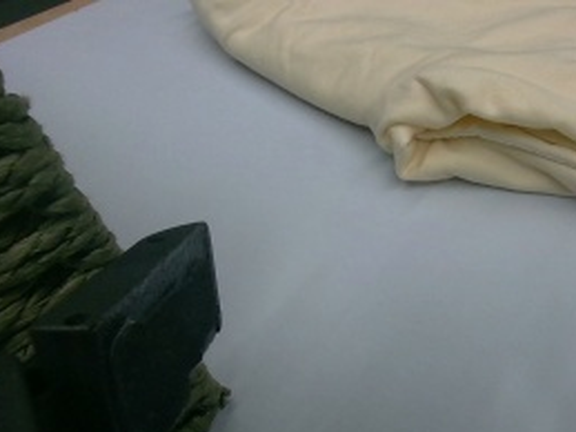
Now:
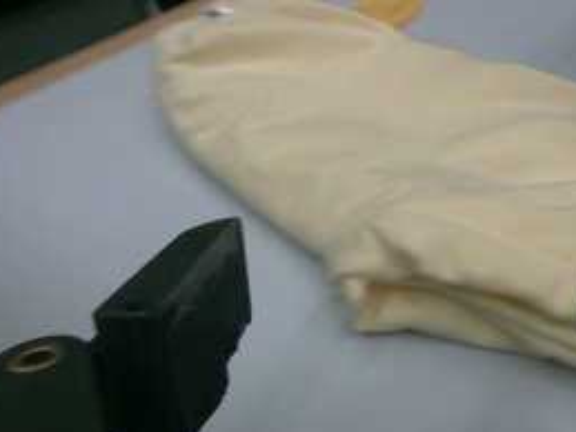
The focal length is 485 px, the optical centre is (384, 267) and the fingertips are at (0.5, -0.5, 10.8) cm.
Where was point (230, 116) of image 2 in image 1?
[269, 13]
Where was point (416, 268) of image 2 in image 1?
[462, 108]
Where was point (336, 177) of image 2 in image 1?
[378, 51]
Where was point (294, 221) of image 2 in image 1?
[338, 94]
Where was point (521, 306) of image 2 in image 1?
[557, 140]
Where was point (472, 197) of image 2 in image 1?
[508, 55]
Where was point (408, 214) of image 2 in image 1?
[450, 67]
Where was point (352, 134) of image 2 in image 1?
[387, 24]
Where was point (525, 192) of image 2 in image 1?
[558, 52]
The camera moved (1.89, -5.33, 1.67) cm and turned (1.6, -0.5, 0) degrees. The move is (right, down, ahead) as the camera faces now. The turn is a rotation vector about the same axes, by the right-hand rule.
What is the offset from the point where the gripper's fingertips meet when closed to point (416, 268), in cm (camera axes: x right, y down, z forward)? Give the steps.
Same point in image 1: (462, 108)
Lens distortion: small
With the camera's turn undone = (462, 108) rotated by (-1.6, 0.5, 0) degrees = (466, 123)
Shift in y = 123 - 268 = -145 px
Pixels from centre = 123 - 267 = -144 px
Depth = (focal length · move down - pixels from centre · move ahead) / shift = (485 · (-5.33) - (-144) · 1.67) / (-145) = (-2585.05 - (-240.48)) / (-145) = -2344.57 / (-145) = 16.2 cm
Right of the camera = (x - centre x) · depth / focal length = (416 - 384) · 16.2 / 485 = 1.1 cm
Down from the camera = (y - centre y) · depth / focal length = (268 - 267) · 16.2 / 485 = 0.0 cm
Offset = (right, down, depth) - fingertips = (1.1, 0.0, 16.2) - (0.5, -0.5, 10.8) = (0.6, 0.5, 5.4) cm
If I closed now, would that point be between the fingertips? no
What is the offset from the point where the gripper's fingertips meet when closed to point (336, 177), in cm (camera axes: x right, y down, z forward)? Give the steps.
Same point in image 1: (378, 51)
Lens distortion: small
With the camera's turn undone = (378, 51) rotated by (-1.6, 0.5, 0) degrees = (382, 67)
Shift in y = 67 - 177 = -110 px
Pixels from centre = 67 - 267 = -200 px
Depth = (focal length · move down - pixels from centre · move ahead) / shift = (485 · (-5.33) - (-200) · 1.67) / (-110) = (-2585.05 - (-334)) / (-110) = -2251.05 / (-110) = 20.5 cm
Right of the camera = (x - centre x) · depth / focal length = (336 - 384) · 20.5 / 485 = -2.0 cm
Down from the camera = (y - centre y) · depth / focal length = (177 - 267) · 20.5 / 485 = -3.8 cm
Offset = (right, down, depth) - fingertips = (-2.0, -3.8, 20.5) - (0.5, -0.5, 10.8) = (-2.5, -3.3, 9.7) cm
If I closed now, would that point be between the fingertips? no
